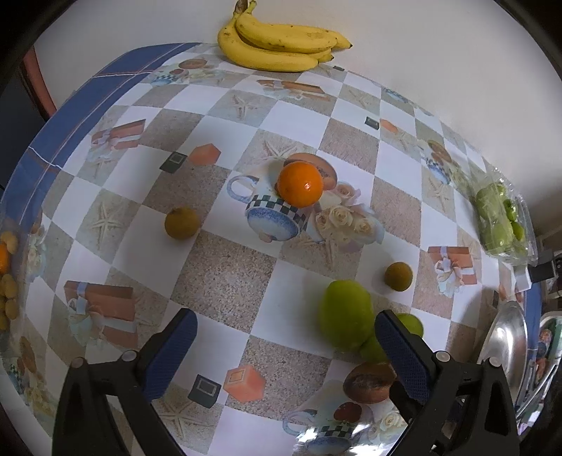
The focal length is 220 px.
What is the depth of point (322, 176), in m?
0.195
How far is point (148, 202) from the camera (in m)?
0.162
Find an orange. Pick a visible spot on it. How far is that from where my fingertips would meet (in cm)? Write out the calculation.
Where the fingertips would meet: at (284, 302), depth ≈ 13.1 cm
Orange: at (299, 182), depth ≈ 15.3 cm
Forward = object depth - fingertip depth = 15.3 - 13.1 = 2.2 cm
Right of the fingertips ≈ 1.1 cm
Down from the fingertips ≈ -8.1 cm
Straight-line distance = √(forward² + right² + down²) = √(2.2² + 1.1² + (-8.1)²) = 8.5 cm
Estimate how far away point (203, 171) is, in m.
0.178
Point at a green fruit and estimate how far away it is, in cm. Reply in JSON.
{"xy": [346, 315], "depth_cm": 12.8}
